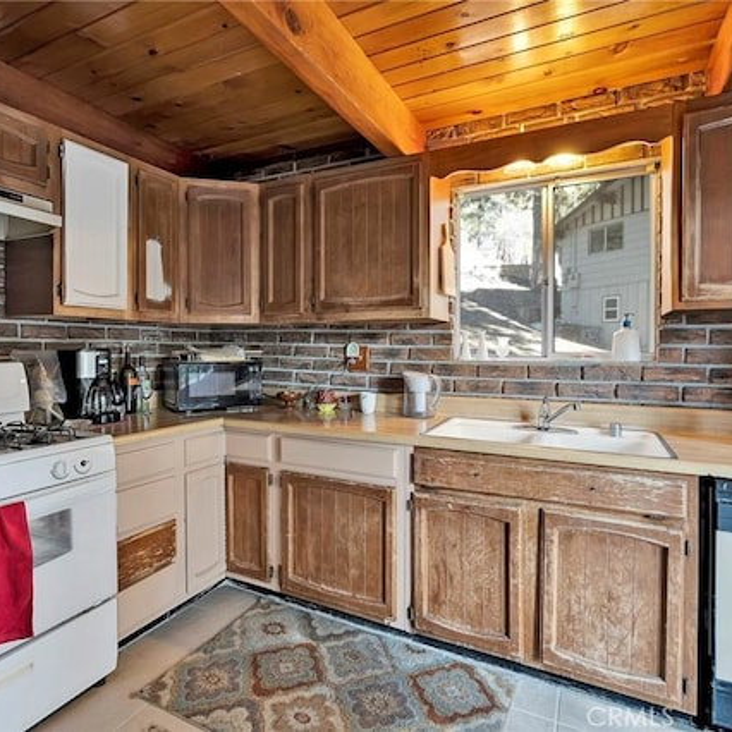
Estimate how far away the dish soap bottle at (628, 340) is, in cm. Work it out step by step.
Edges: (627, 312), (627, 362)
Actual span ~ 21.1 cm
Span in the image = 362 - 312 = 50 px
Focal length ~ 520 px
Distance = focal length * actual span / span in the image = 520 * 21.1 / 50 = 219.4 cm
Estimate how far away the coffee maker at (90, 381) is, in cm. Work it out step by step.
Edges: (93, 348), (93, 422)
Actual span ~ 33.4 cm
Span in the image = 422 - 348 = 74 px
Distance = focal length * actual span / span in the image = 520 * 33.4 / 74 = 234.7 cm
